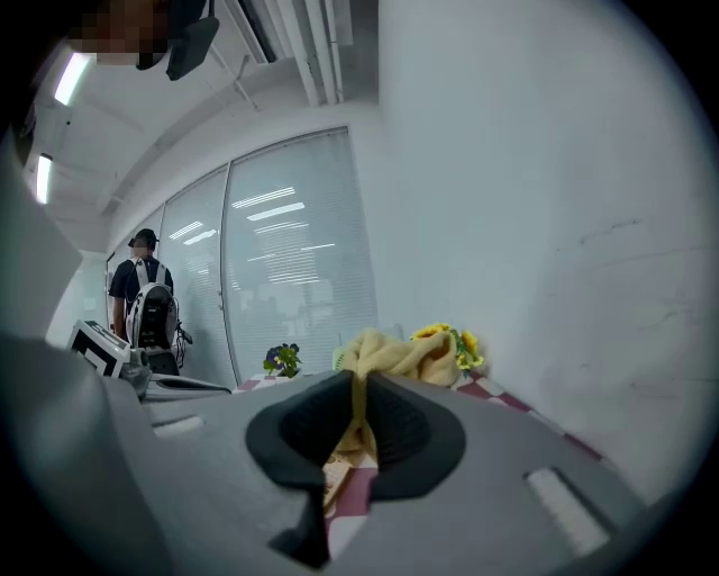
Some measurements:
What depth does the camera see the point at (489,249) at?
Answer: Approx. 336 millimeters.
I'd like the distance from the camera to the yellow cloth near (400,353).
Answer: Approx. 116 millimeters.
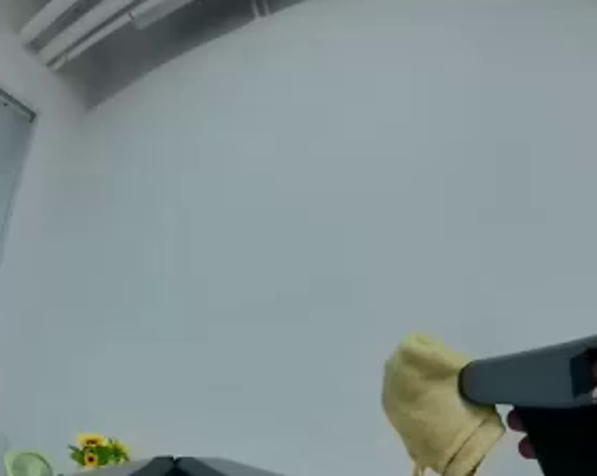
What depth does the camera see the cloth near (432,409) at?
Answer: Approx. 187 millimeters.
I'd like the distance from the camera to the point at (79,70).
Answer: Approx. 1620 millimeters.
